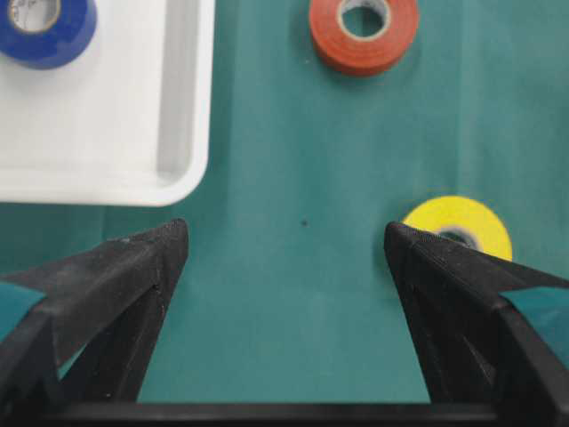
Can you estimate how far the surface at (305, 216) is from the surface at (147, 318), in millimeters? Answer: It's about 256 mm.
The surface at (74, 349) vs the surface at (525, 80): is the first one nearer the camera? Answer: Yes.
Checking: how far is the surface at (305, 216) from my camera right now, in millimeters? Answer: It's about 388 mm away.
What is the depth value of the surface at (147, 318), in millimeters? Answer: It's about 138 mm away.
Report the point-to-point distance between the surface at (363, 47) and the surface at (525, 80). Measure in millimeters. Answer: About 119 mm.
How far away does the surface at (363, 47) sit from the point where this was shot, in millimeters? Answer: It's 383 mm away.
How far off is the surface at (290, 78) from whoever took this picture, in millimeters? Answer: The depth is 400 mm.
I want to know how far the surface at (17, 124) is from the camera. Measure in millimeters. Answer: The camera is 398 mm from the surface at (17, 124).
